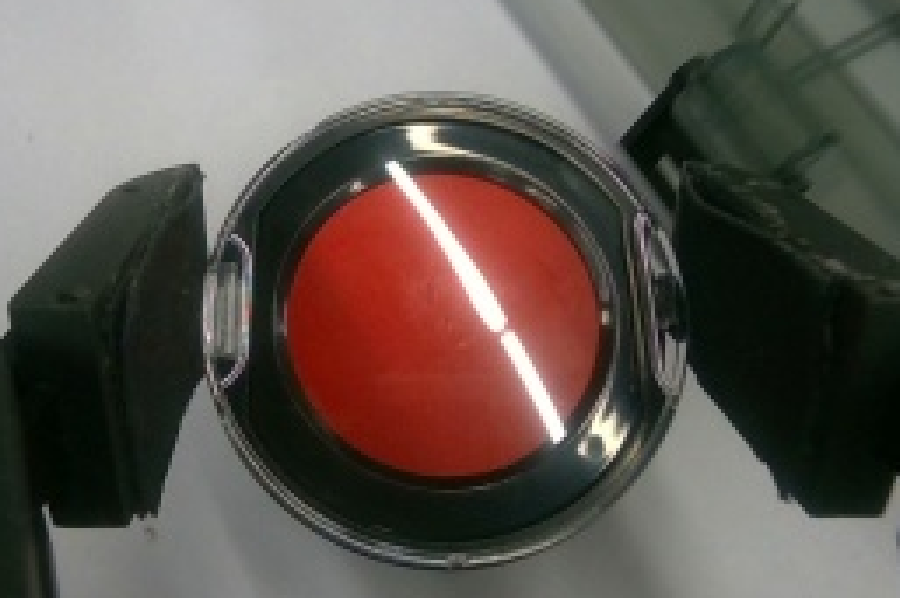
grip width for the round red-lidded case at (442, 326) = 5.5 centimeters
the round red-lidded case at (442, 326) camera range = 8.8 centimeters
